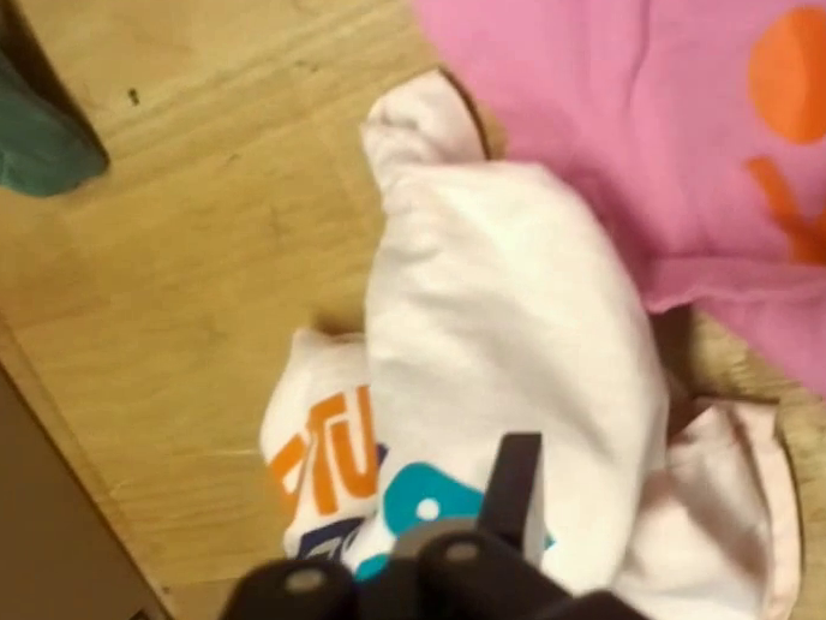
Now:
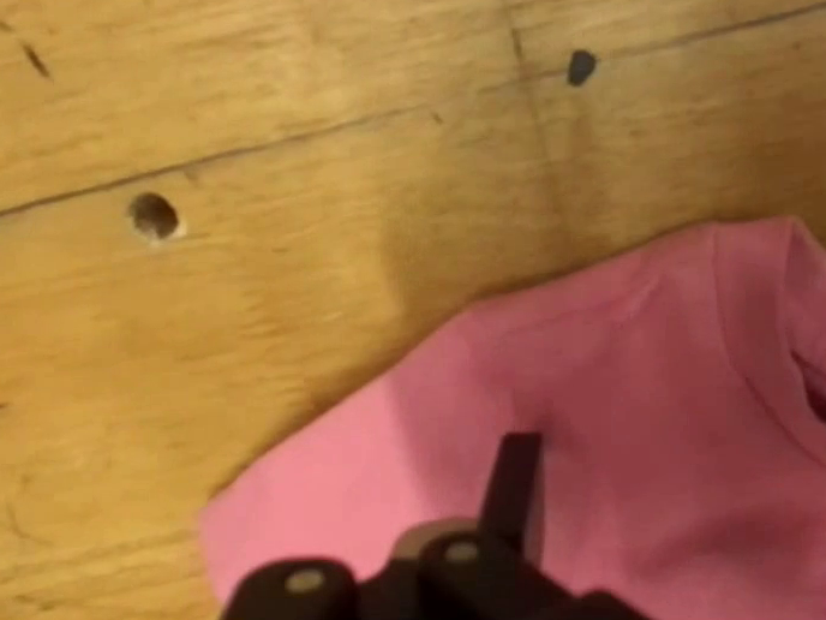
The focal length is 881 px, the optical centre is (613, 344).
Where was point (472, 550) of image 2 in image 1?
on the gripper
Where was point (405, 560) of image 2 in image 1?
on the gripper
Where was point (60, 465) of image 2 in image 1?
out of view
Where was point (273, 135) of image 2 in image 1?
out of view
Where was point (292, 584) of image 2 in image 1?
on the gripper
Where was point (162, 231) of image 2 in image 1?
out of view
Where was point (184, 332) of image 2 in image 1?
out of view
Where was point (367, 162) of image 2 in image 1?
out of view
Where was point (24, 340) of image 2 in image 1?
out of view
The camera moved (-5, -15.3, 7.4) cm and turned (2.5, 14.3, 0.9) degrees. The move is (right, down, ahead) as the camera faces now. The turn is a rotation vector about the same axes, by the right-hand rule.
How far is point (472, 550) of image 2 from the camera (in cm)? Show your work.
In image 1: it moves with the camera, so can't triangulate
Depth by eye ~ 11.4 cm
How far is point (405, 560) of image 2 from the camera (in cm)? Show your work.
In image 1: it moves with the camera, so can't triangulate
Depth by eye ~ 12.0 cm
